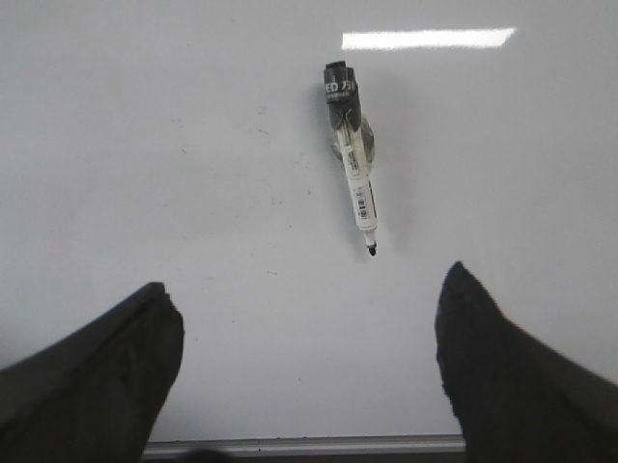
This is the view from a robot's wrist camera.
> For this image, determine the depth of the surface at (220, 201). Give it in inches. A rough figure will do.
14
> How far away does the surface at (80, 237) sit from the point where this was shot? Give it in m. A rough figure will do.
0.35
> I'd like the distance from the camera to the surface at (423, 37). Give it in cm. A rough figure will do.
31
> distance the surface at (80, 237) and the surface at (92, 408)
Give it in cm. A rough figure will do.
30
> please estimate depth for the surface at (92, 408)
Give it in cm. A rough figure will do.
8
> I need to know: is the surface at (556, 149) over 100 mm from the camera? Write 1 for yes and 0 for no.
1
